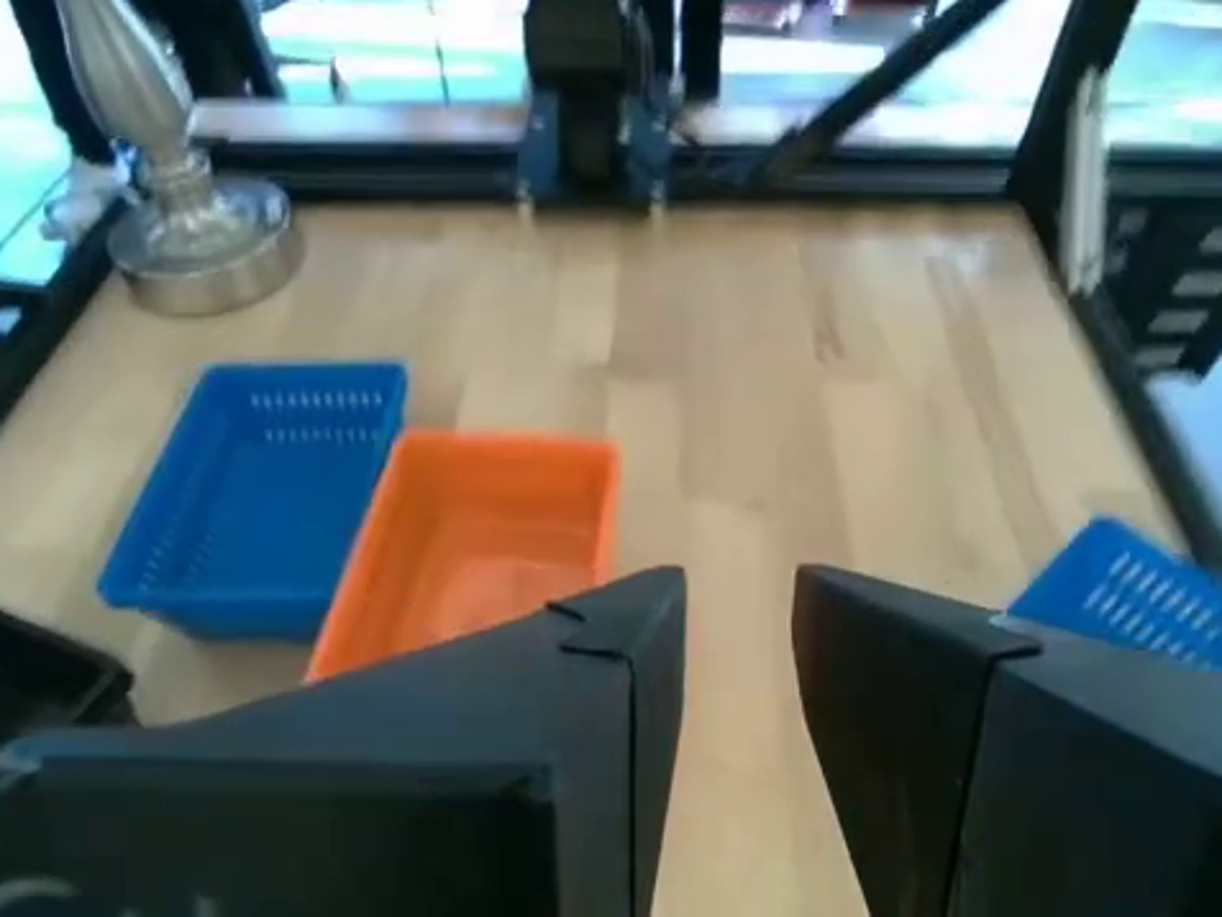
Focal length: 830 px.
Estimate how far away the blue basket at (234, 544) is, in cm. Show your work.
Real size ≈ 16.0 cm
Opposite edges: (197, 633), (305, 365)
Size in pixels = √((305 - 197)² + (633 - 365)²) = 289 px
Depth = focal length × real size / size in pixels = 830 × 16.0 / 289 = 46.0 cm
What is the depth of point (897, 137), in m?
0.762
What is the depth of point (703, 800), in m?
0.379
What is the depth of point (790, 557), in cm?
47.0
